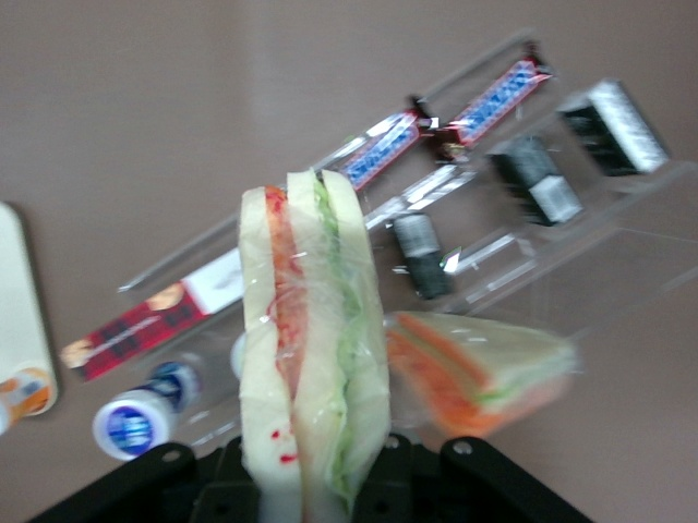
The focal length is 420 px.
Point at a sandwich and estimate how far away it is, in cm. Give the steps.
Location: (310, 327)
Edges: (244, 347), (385, 346)
Size in pixels = √((385 - 244)² + (347 - 346)²) = 141 px
Real size ≈ 3.6 cm
Distance from the camera = focal length · real size / size in pixels = 420 · 3.6 / 141 = 10.7 cm
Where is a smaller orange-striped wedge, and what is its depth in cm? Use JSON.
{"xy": [479, 365], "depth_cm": 24.6}
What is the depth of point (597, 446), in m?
0.502
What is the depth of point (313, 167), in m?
0.467
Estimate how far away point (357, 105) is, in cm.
45.4
